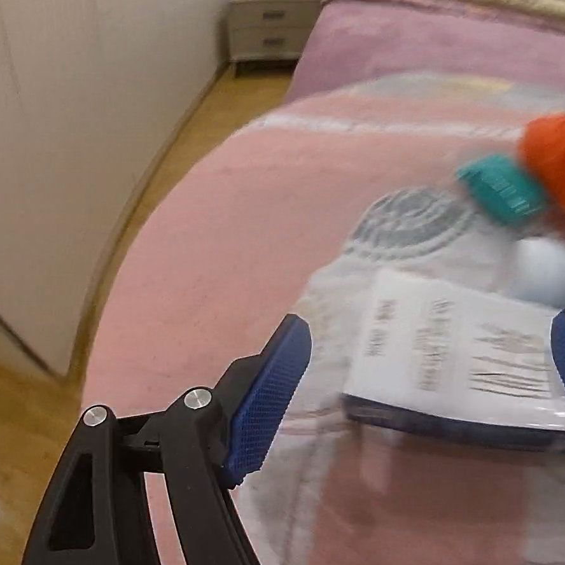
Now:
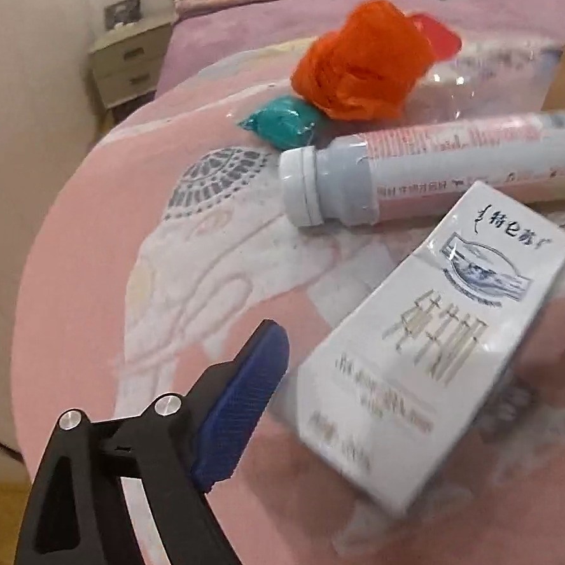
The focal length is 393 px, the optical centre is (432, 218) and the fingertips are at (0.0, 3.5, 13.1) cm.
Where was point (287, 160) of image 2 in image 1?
[537, 254]
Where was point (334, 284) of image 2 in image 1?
[538, 385]
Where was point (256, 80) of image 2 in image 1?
[447, 116]
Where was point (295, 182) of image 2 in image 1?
[541, 283]
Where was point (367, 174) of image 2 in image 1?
out of view
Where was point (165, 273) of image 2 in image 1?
[342, 323]
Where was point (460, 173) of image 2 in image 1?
out of view
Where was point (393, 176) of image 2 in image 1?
out of view
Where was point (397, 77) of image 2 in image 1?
out of view
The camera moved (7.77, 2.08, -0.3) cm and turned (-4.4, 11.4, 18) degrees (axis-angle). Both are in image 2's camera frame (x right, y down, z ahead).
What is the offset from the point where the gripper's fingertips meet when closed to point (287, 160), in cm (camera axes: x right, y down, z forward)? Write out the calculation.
Match in image 1: (537, 254)
Lens distortion: small
Corrected for the turn = (537, 254) rotated by (4.4, -11.4, -18) degrees = (459, 202)
Shift in x = 459 - 287 = 172 px
Pixels from centre = 459 - 432 = 27 px
Depth = (focal length * move right - pixels from centre * move ahead) / shift = (393 * 7.77 - 27 * (-0.3)) / 172 = (3053.61 - (-8.1)) / 172 = 3061.71 / 172 = 17.8 cm
Right of the camera: about -7.0 cm
Down from the camera: about -2.8 cm
From the fingertips = (right, down, depth) - fingertips = (-7.0, -2.8, 17.8) - (0.0, 3.5, 13.1) = (-7.0, -6.3, 4.7) cm
Between the fingers? no
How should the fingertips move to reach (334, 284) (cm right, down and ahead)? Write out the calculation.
Match in image 1: (538, 385)
Lens distortion: too large to triangulate
Estimated depth: about 17.3 cm
Right of the camera: about -4.5 cm
Down from the camera: about 3.0 cm
From the fingertips = (right, down, depth) - fingertips = (-4.5, 3.0, 17.3) - (0.0, 3.5, 13.1) = (-4.5, -0.5, 4.2) cm
Between the fingers? no
